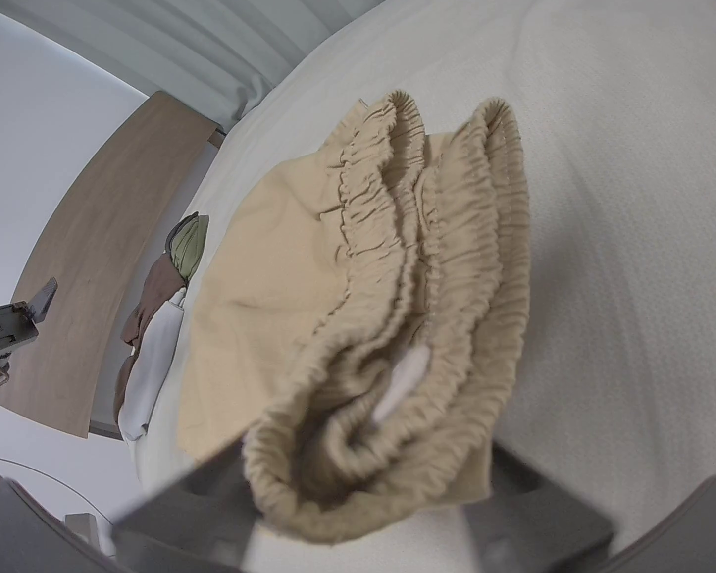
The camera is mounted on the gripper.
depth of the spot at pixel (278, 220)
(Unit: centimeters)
Approx. 17.2cm

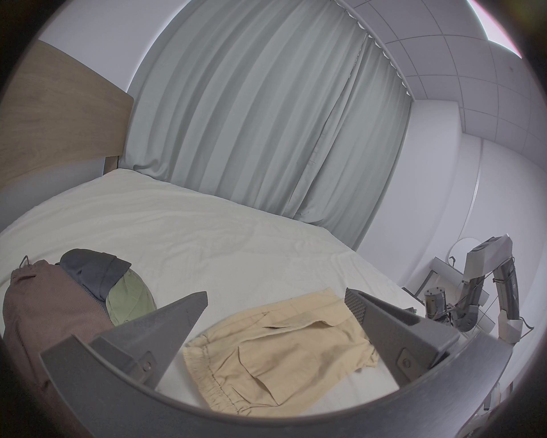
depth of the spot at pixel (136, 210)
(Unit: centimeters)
Approx. 42.4cm

